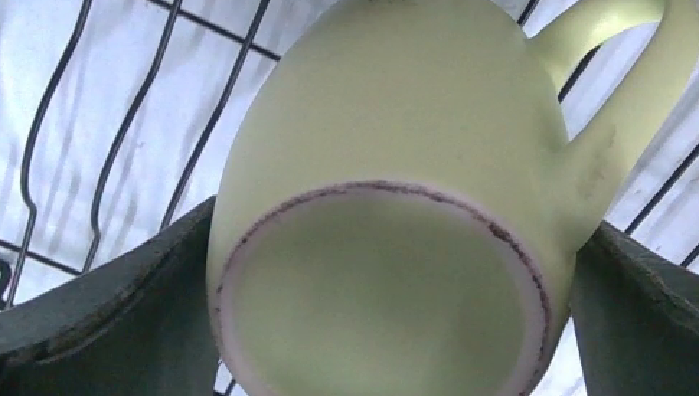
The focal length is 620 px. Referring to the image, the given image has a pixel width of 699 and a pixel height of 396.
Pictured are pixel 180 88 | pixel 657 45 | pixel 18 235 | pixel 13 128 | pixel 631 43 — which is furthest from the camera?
pixel 18 235

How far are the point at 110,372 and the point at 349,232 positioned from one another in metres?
0.037

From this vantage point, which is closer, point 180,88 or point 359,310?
point 359,310

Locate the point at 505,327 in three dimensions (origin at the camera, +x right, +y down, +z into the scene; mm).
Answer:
(26, 21, 101)

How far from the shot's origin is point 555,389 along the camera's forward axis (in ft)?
1.003

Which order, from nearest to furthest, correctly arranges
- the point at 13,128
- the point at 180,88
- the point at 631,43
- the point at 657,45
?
the point at 657,45 < the point at 631,43 < the point at 180,88 < the point at 13,128

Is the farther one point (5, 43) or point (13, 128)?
point (13, 128)

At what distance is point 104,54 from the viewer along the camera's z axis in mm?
253

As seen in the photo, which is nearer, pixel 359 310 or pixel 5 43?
pixel 359 310

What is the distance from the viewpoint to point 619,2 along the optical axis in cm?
12.9

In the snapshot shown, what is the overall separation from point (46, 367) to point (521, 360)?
70 millimetres

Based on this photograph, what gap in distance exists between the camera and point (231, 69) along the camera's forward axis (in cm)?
24.7

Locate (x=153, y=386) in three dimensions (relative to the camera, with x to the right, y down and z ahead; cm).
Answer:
(-2.7, 2.7, 9.4)

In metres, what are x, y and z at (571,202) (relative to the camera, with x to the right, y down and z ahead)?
(0.038, 0.001, 0.104)

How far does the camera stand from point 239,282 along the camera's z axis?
0.104 m

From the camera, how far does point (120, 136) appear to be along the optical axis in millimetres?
250

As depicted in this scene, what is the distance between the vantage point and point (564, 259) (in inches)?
3.99

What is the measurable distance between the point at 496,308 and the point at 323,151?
37mm

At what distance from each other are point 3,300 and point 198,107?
159 millimetres

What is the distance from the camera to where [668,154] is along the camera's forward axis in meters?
0.233

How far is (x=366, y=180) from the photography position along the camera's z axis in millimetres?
91

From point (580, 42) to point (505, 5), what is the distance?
8.7cm

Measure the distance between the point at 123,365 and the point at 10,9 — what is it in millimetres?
217
